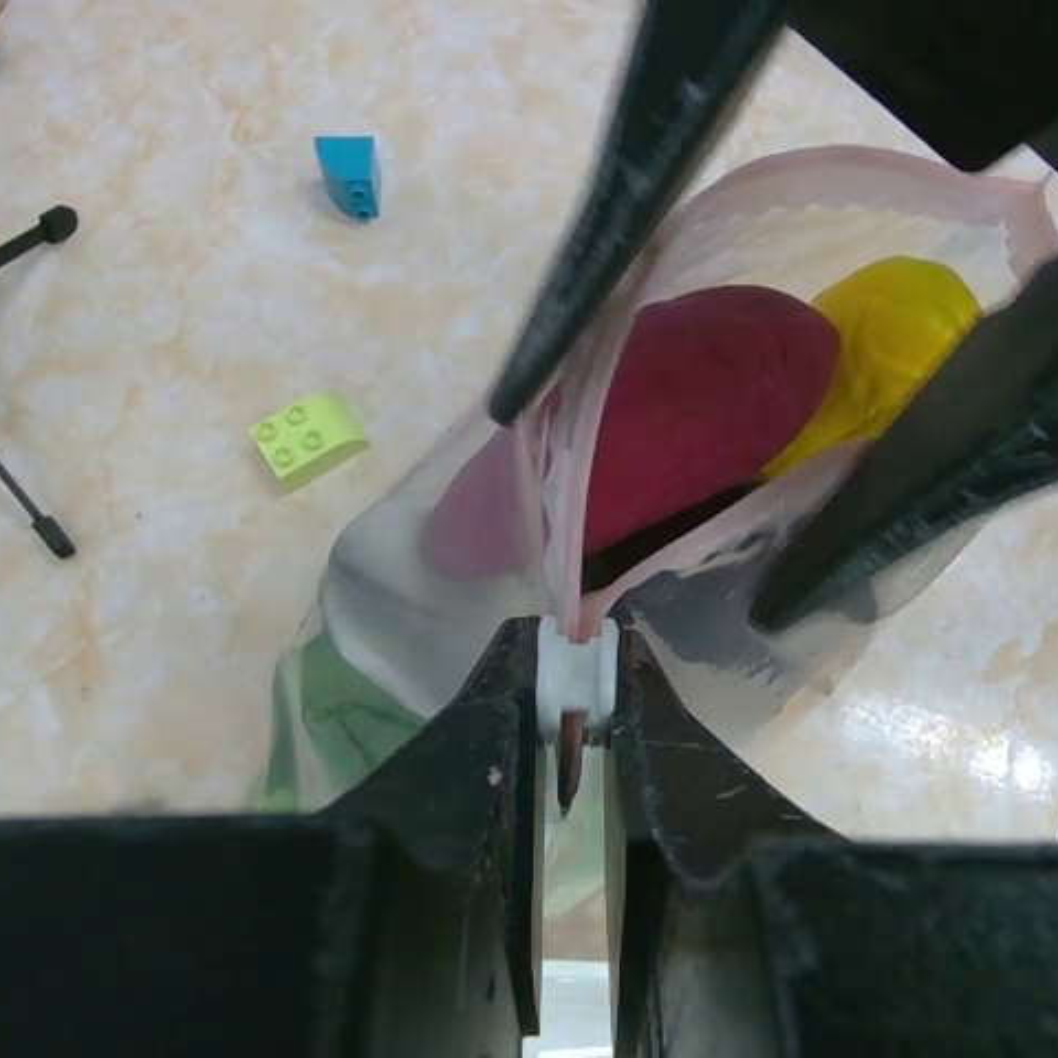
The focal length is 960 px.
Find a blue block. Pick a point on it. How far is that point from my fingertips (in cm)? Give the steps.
Where the fingertips would meet: pixel (573, 653), depth ~ 14.9 cm
Blue block: pixel (347, 153), depth ~ 50.7 cm
Ahead = object depth - fingertip depth = 50.7 - 14.9 = 35.8 cm
Right of the fingertips ~ -12.1 cm
Down from the fingertips ~ -22.0 cm
Distance = sqrt(ahead**2 + right**2 + down**2) = sqrt(35.8**2 + (-12.1)**2 + (-22.0)**2) = 43.7 cm
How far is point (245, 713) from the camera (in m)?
0.432
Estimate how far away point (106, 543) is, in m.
0.456
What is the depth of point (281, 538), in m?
0.462
